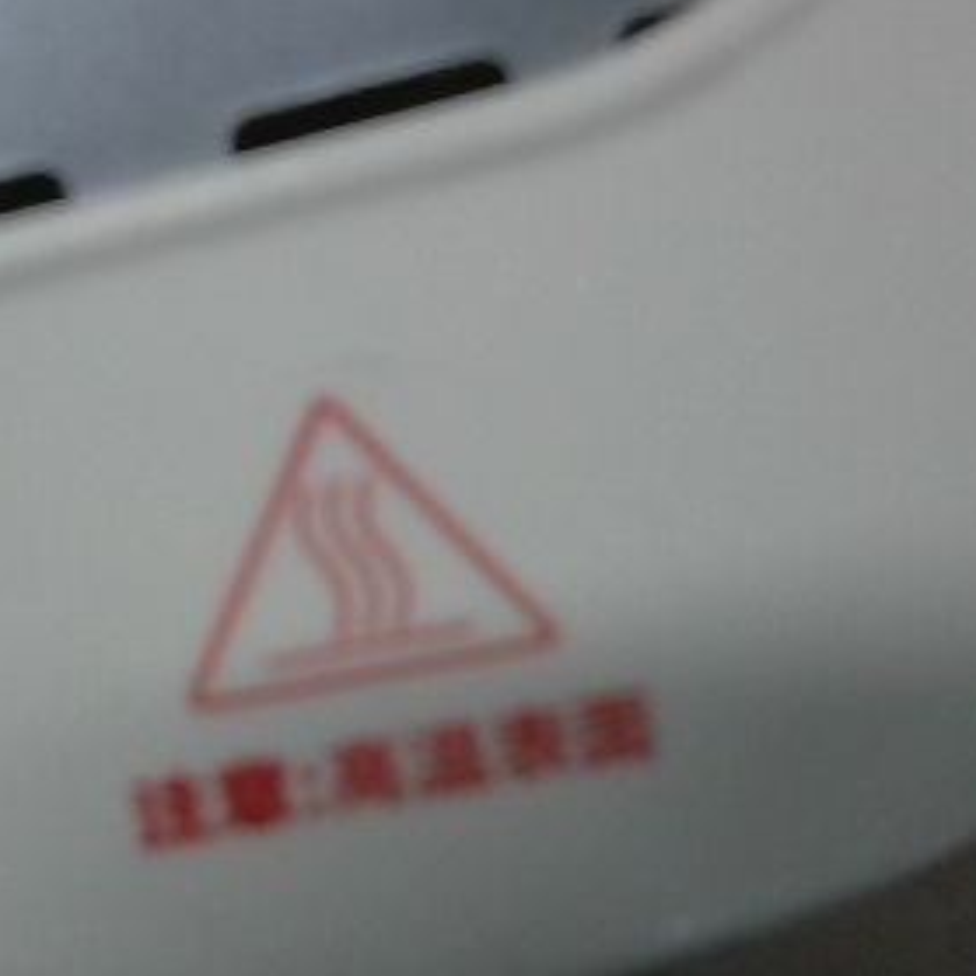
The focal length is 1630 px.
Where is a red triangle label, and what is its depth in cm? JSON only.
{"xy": [362, 582], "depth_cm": 7.7}
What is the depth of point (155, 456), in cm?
7.6
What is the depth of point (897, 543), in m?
0.079
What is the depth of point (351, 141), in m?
0.075
